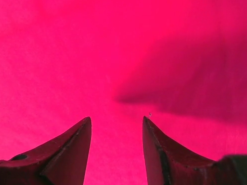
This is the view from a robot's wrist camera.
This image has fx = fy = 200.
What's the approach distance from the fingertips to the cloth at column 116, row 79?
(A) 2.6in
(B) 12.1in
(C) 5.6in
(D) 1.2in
D

